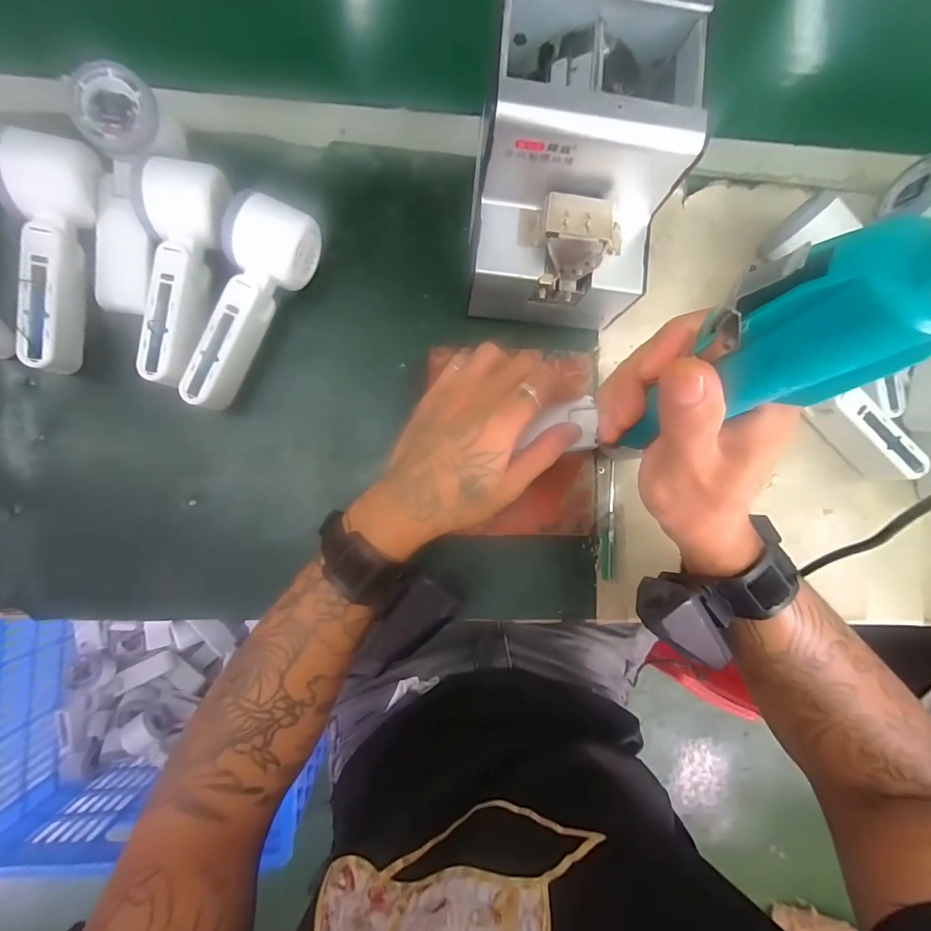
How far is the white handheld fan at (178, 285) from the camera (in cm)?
32.1
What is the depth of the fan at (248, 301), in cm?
33.1
